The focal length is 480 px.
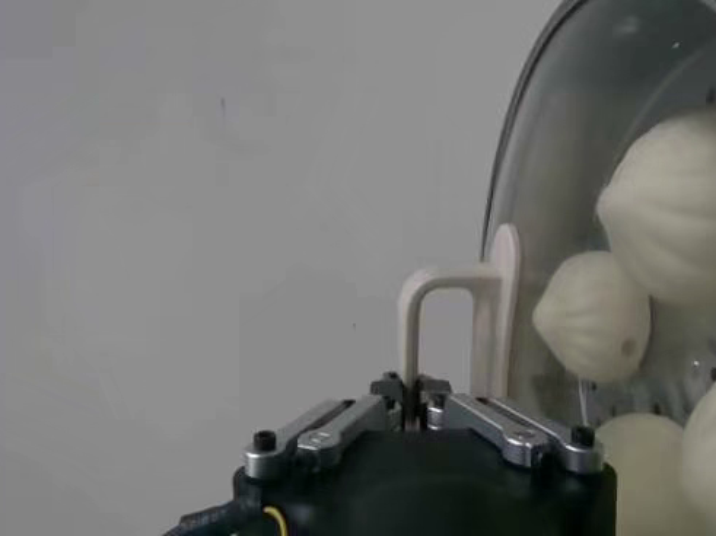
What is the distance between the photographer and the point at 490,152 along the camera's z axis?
0.485 meters

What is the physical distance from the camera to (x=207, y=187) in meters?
0.499

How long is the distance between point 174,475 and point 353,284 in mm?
308

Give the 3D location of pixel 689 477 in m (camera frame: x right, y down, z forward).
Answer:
(0.103, 0.065, 0.142)

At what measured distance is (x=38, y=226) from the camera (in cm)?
51.7

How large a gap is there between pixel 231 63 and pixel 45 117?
19.6cm

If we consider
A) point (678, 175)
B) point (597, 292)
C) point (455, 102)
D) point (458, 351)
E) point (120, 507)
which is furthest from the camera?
point (120, 507)

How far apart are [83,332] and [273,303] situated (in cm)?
21.2

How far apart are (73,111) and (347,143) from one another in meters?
0.276

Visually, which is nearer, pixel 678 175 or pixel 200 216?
pixel 678 175

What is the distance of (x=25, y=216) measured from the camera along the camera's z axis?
516 millimetres

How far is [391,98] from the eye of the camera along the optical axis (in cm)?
48.0

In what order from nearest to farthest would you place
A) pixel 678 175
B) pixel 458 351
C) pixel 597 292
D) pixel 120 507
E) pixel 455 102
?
pixel 678 175, pixel 597 292, pixel 455 102, pixel 458 351, pixel 120 507

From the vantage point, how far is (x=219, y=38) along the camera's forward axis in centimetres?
47.5

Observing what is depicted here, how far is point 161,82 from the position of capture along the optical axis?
19.03 inches

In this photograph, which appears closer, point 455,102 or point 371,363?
point 455,102

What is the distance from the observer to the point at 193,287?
20.39 inches

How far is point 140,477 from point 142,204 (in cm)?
31.4

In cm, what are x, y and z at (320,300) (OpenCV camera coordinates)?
(-4.0, 3.5, 51.6)

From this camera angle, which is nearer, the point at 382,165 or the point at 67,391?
the point at 382,165

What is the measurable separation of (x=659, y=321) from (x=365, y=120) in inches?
13.23

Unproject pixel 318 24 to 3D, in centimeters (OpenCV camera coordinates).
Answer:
(-3.8, -23.8, 47.0)

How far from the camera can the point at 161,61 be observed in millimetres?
480
